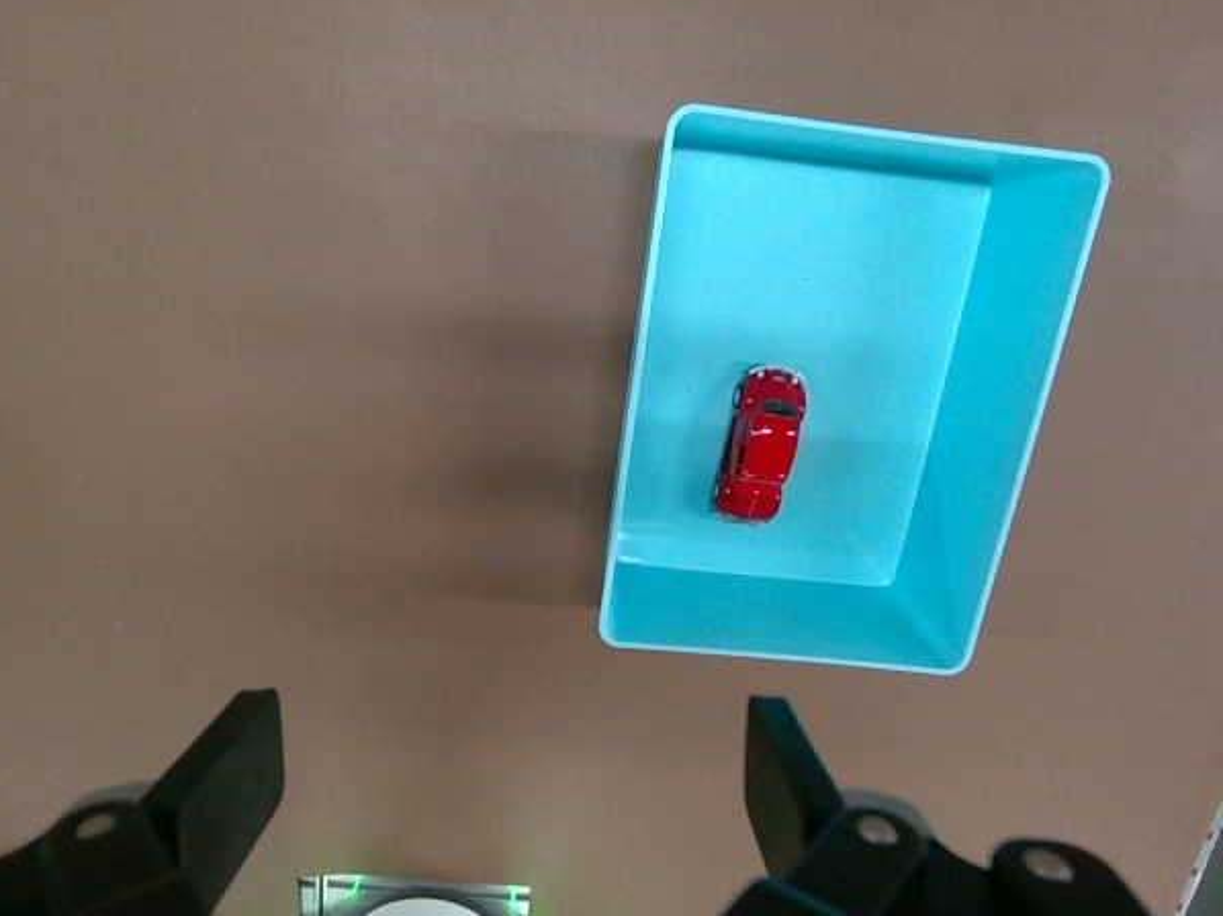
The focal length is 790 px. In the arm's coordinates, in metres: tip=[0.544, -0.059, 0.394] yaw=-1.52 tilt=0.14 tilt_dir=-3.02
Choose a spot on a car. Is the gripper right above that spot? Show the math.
Car: at (759, 442)
Spot straight below the gripper: (546, 369)
Offset right in the image ≈ 0.140 m
Offset up in the image ≈ -0.044 m
Image right, in the arm's axes = (cos(yaw), sin(yaw)) = (cos(-1.52), sin(-1.52)) = (0.051, -0.999)
Image up, in the arm's axes = (-sin(yaw), cos(yaw)) = (0.999, 0.051)
Move = offset right × image right + offset up × image up = 0.140 × (0.051, -0.999) + (-0.044) × (0.999, 0.051) = (-0.037, -0.142) m
New position = tip + move = (0.544, -0.059) + (-0.037, -0.142) = (0.507, -0.201) m
Length of the move = √((-0.037)² + (-0.142)²) = 0.147 m
Lined up (within 0.02 m)? 0.147 ≥ 0.02, so no
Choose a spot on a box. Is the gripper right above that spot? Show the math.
Box: at (1029, 385)
Spot straight below the gripper: (546, 369)
Offset right in the image ≈ 0.283 m
Offset up in the image ≈ 0.005 m (measured in the arm's xy plane; from this camera angle, the point appears below the landing spot)
Image right, in the arm's axes = (cos(yaw), sin(yaw)) = (cos(-1.52), sin(-1.52)) = (0.051, -0.999)
Image up, in the arm's axes = (-sin(yaw), cos(yaw)) = (0.999, 0.051)
Move = offset right × image right + offset up × image up = 0.283 × (0.051, -0.999) + 0.005 × (0.999, 0.051) = (0.019, -0.282) m
New position = tip + move = (0.544, -0.059) + (0.019, -0.282) = (0.563, -0.341) m
Length of the move = √(0.019² + (-0.282)²) = 0.283 m
Lined up (within 0.02 m)? 0.283 ≥ 0.02, so no
